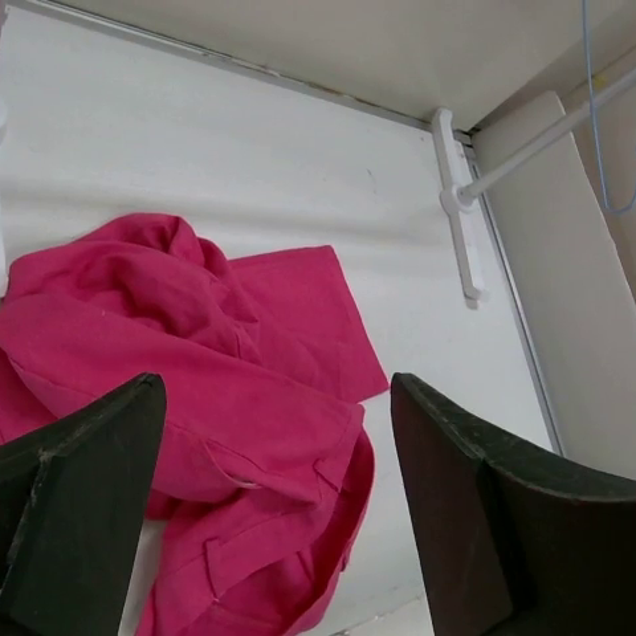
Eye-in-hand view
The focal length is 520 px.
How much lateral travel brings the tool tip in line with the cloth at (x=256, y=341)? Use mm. 35 millimetres to the left
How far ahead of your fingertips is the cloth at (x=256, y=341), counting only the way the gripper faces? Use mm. 248 millimetres
